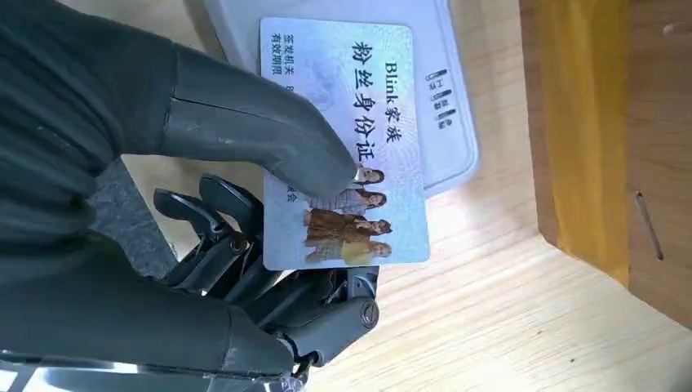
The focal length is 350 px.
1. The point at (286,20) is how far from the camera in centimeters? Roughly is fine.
Approximately 12 cm
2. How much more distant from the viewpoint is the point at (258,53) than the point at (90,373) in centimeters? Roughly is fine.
Approximately 6 cm
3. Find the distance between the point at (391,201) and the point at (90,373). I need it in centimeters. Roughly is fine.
Approximately 9 cm
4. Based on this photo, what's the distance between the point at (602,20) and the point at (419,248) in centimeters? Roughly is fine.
Approximately 11 cm
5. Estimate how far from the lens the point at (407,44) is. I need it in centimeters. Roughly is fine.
Approximately 13 cm
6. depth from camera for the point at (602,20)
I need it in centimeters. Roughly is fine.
Approximately 13 cm
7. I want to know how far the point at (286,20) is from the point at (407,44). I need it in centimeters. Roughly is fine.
Approximately 4 cm
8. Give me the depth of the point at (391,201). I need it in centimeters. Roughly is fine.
Approximately 12 cm
